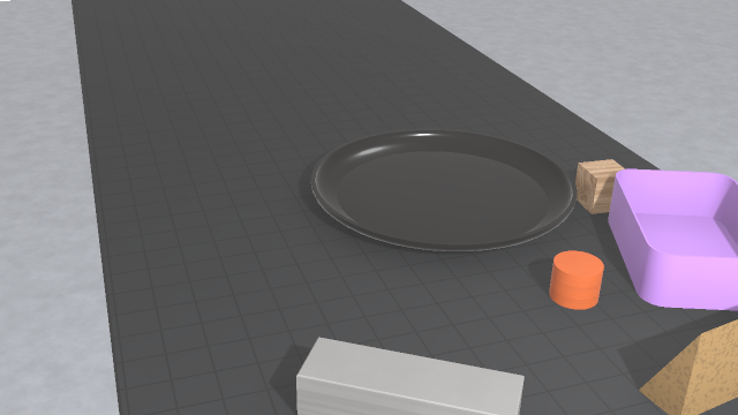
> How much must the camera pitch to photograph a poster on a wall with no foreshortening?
28°
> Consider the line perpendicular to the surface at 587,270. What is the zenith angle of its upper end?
1°
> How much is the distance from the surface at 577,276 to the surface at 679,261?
69 millimetres
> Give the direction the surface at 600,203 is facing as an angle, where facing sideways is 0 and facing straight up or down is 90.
0°
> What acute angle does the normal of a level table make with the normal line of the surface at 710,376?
90°
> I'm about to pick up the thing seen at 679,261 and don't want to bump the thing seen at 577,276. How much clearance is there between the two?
29 millimetres
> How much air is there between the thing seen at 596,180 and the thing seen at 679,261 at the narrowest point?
4 millimetres
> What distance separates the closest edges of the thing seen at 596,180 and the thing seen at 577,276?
114 millimetres
